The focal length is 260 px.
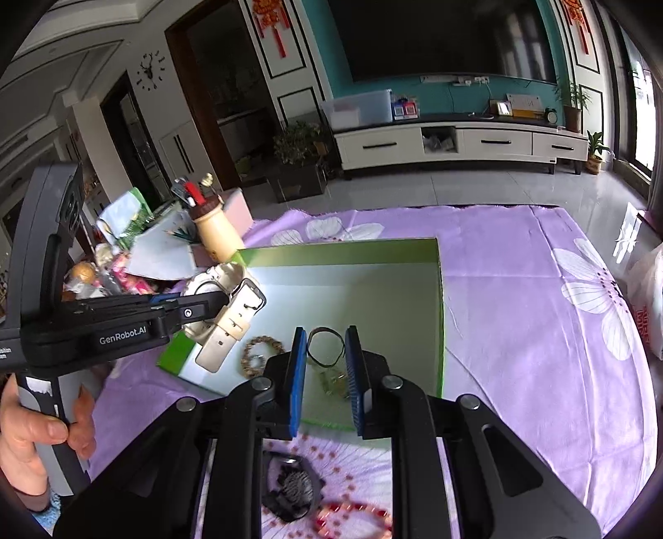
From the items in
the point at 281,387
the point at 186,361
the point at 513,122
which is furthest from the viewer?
the point at 513,122

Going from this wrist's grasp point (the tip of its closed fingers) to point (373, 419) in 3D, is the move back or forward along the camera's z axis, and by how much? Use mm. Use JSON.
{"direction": "back", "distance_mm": 62}

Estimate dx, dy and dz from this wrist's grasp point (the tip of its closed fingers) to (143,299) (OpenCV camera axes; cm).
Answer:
(-14.0, -1.4, 2.6)

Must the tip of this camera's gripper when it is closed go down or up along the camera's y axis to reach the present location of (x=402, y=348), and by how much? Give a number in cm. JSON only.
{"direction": "down", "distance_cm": 4.6}

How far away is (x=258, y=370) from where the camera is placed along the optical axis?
0.888 feet

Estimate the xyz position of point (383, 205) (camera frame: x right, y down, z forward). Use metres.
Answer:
(0.327, -0.371, 1.436)

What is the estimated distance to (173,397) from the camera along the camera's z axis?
26.2 centimetres

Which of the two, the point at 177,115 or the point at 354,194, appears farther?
the point at 177,115

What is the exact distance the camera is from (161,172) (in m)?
2.544

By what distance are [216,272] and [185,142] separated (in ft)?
9.370

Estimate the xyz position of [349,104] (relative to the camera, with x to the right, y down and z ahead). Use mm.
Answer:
(142, -1108, 1452)

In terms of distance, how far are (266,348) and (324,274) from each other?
124 mm

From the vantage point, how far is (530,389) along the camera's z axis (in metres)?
0.165

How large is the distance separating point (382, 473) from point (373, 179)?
1.828 metres

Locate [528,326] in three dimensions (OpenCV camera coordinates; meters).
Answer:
(0.223, 0.064, 0.214)

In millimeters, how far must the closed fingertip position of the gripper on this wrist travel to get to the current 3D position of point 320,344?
162

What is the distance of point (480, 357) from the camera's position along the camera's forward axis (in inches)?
8.40

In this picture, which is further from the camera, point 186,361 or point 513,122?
point 513,122

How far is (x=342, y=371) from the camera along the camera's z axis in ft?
0.807

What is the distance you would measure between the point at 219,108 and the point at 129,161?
1.589 meters

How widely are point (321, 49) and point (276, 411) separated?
7.155 feet

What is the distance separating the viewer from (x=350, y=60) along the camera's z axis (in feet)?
4.560

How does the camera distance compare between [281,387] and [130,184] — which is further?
[130,184]

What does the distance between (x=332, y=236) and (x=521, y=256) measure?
32.0cm

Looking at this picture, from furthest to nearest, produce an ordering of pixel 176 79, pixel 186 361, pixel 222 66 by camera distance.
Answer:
pixel 222 66 → pixel 176 79 → pixel 186 361

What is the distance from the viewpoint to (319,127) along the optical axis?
172.1cm

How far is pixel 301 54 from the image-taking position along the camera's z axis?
1.448 meters
